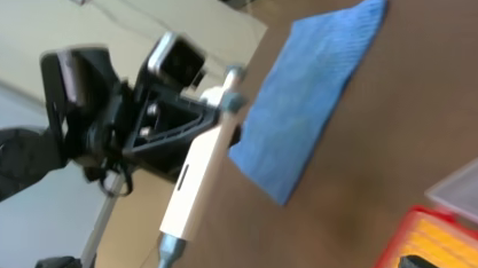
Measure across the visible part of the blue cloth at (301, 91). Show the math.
True size ≈ 30.5 cm
Opposite edges: (254, 181), (344, 9)
Size in the image = √((344 - 254)² + (181 - 9)²) = 194 px
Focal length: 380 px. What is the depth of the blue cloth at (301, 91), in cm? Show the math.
Depth = focal length · true size / size in the image = 380 · 30.5 / 194 = 59.7 cm
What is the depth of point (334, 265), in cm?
36.2
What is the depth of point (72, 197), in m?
1.426
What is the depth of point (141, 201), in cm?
150.9
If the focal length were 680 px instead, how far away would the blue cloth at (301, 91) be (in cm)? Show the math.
Depth = focal length · true size / size in the image = 680 · 30.5 / 194 = 106.9 cm
